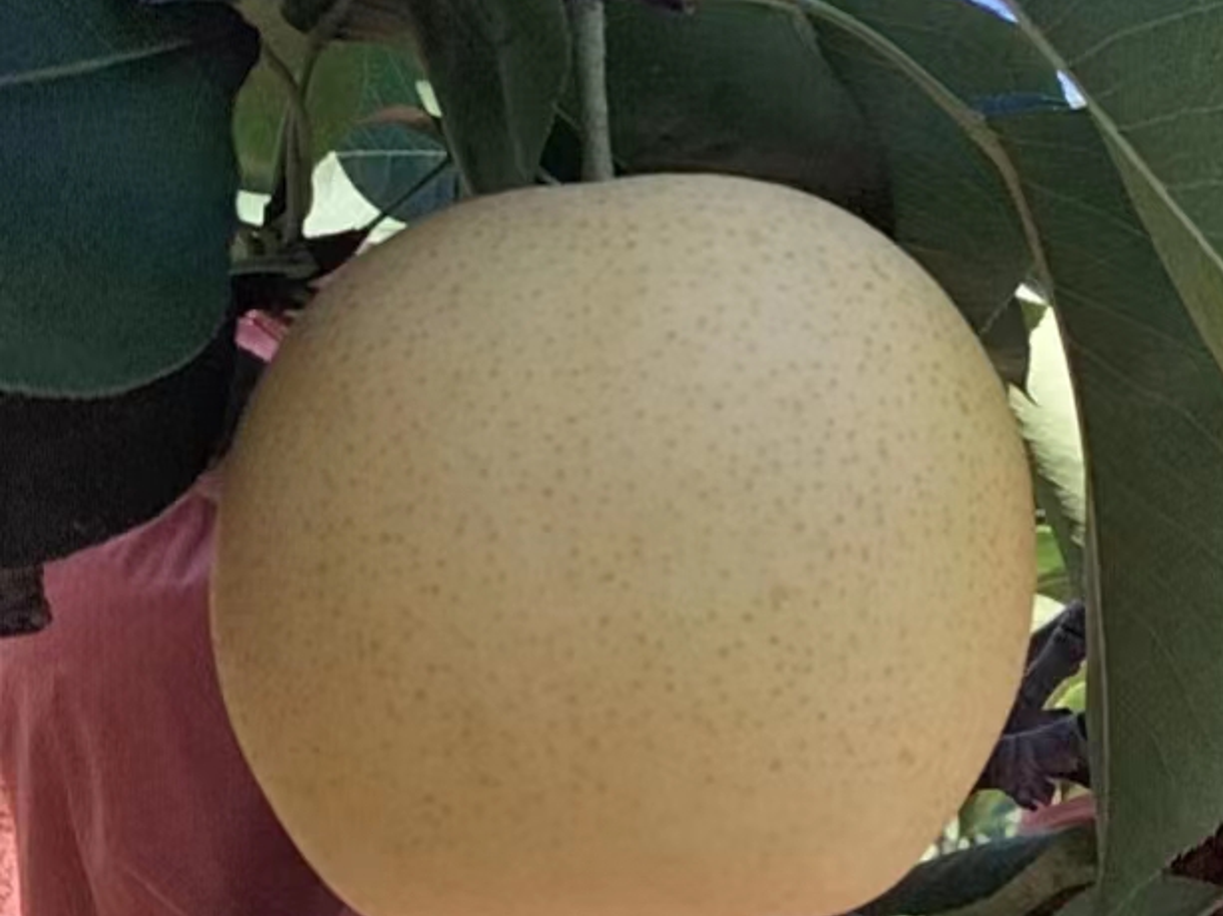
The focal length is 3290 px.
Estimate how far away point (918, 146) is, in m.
0.45
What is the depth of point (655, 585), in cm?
33.2
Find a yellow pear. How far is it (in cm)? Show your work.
Location: (625, 567)
Endpoints: (226, 703), (1016, 432)
Size in the image = √((1016 - 226)² + (703 - 432)²) = 835 px
Actual size ≈ 8.7 cm
Depth = focal length × actual size / size in the image = 3290 × 8.7 / 835 = 34.3 cm
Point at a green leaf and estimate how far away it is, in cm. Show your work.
Location: (1168, 525)
Endpoints: (1078, 114), (1220, 823)
Size in the image = √((1220 - 1078)² + (823 - 114)²) = 723 px
Actual size ≈ 9.1 cm
Depth = focal length × actual size / size in the image = 3290 × 9.1 / 723 = 41.4 cm
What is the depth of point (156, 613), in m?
0.45
